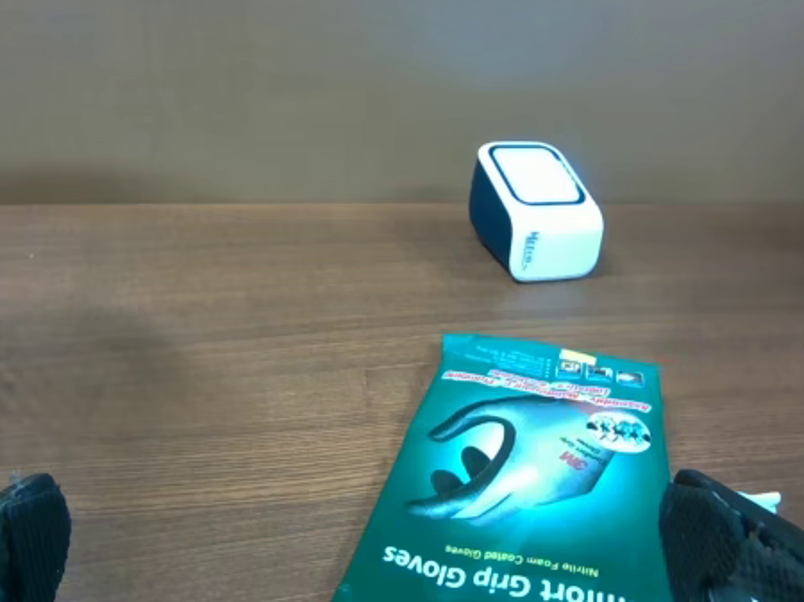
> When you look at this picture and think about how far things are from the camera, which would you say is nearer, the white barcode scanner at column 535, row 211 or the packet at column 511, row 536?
the packet
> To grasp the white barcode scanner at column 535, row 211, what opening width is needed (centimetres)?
11.3 centimetres
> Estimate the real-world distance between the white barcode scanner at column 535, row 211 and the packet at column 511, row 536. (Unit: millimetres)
295 millimetres
